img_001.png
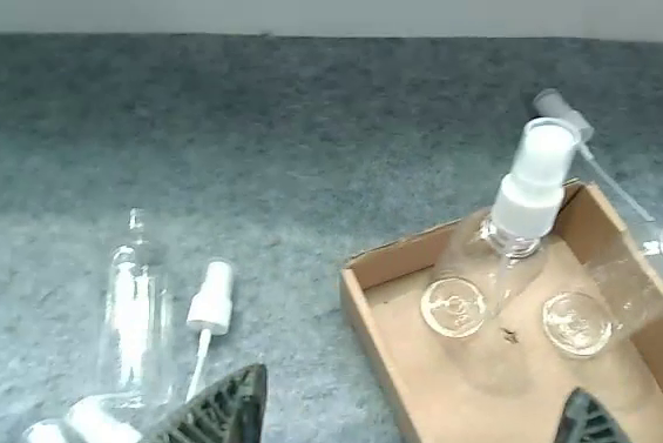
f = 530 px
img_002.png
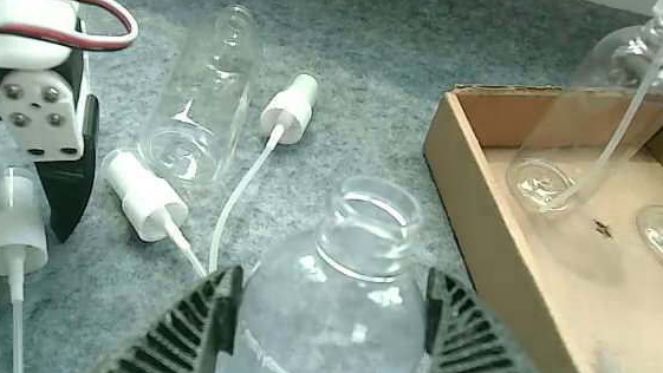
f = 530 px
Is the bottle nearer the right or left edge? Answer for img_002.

Left.

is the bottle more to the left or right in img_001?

Right.

